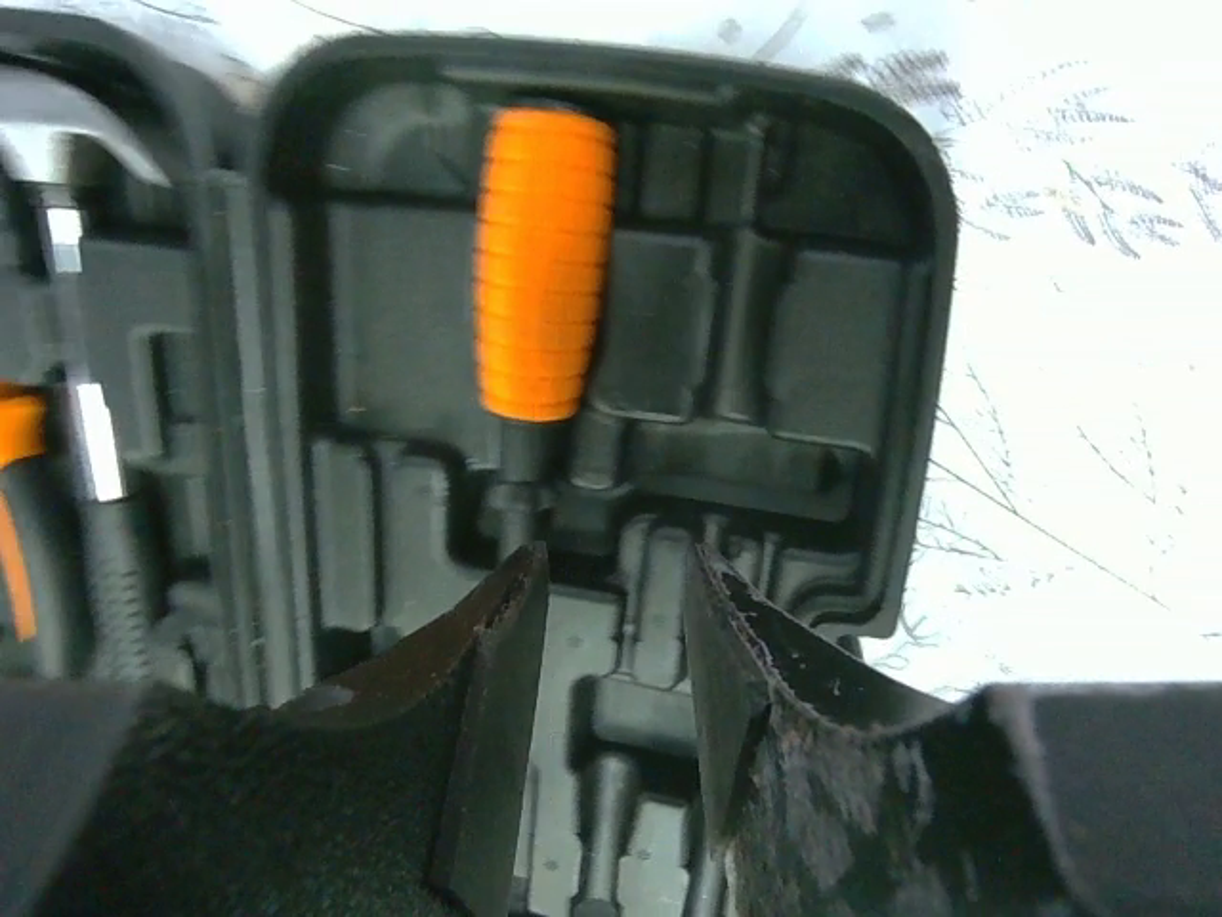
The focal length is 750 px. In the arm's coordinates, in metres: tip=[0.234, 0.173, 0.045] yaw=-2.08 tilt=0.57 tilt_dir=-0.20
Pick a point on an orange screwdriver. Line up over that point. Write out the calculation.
Orange screwdriver: at (548, 157)
Where the gripper would land: (638, 510)
Gap right in the image ≈ -0.016 m
Gap up in the image ≈ 0.076 m
Image right, in the arm's axes = (cos(yaw), sin(yaw)) = (cos(-2.08), sin(-2.08)) = (-0.487, -0.873)
Image up, in the arm's axes = (-sin(yaw), cos(yaw)) = (0.873, -0.487)
Move = gap right * image right + gap up * image up = -0.016 * (-0.487, -0.873) + 0.076 * (0.873, -0.487) = (0.074, -0.023) m
New position = tip + move = (0.234, 0.173) + (0.074, -0.023) = (0.308, 0.150) m
Length of the move = sqrt(0.074^2 + (-0.023)^2) = 0.077 m
Lined up before moving (within 0.02 m)? 0.077 >= 0.02, so no
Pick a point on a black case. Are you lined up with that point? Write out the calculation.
Black case: at (277, 304)
Where the gripper would land: (638, 510)
Gap right in the image ≈ -0.079 m
Gap up in the image ≈ 0.047 m
Image right, in the arm's axes = (cos(yaw), sin(yaw)) = (cos(-2.08), sin(-2.08)) = (-0.487, -0.873)
Image up, in the arm's axes = (-sin(yaw), cos(yaw)) = (0.873, -0.487)
Move = gap right * image right + gap up * image up = -0.079 * (-0.487, -0.873) + 0.047 * (0.873, -0.487) = (0.080, 0.046) m
New position = tip + move = (0.234, 0.173) + (0.080, 0.046) = (0.314, 0.219) m
Length of the move = sqrt(0.080^2 + 0.046^2) = 0.092 m
Lined up (within 0.02 m)? 0.092 >= 0.02, so no
